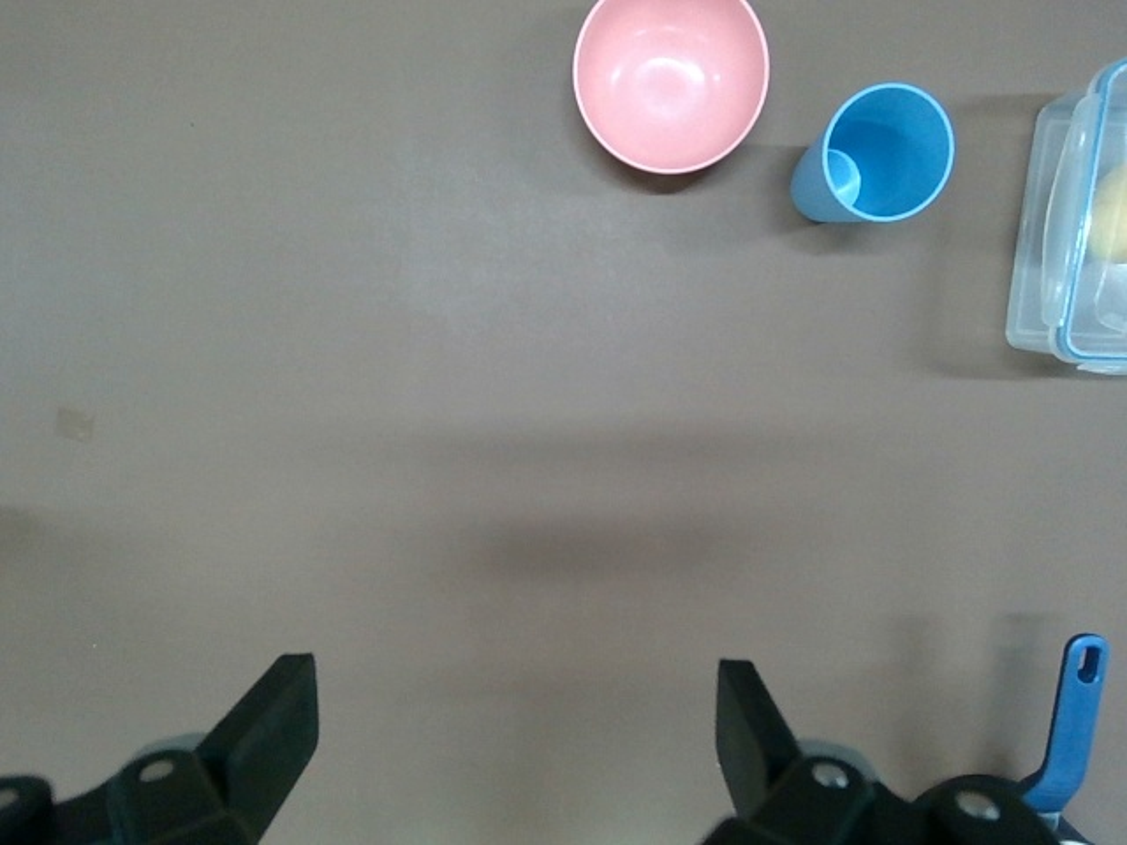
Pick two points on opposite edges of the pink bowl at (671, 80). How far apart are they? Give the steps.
Real size ≈ 13.6 cm
Opposite edges: (574, 87), (766, 87)
Size in pixels = 766 - 574 = 192 px
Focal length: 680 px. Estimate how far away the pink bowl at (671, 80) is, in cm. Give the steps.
Depth = focal length × real size / size in pixels = 680 × 13.6 / 192 = 48.2 cm
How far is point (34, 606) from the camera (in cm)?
58.1
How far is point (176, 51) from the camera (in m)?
0.514
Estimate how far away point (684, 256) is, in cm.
54.0
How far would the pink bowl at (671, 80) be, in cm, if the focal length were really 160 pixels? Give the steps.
Depth = focal length × real size / size in pixels = 160 × 13.6 / 192 = 11.3 cm
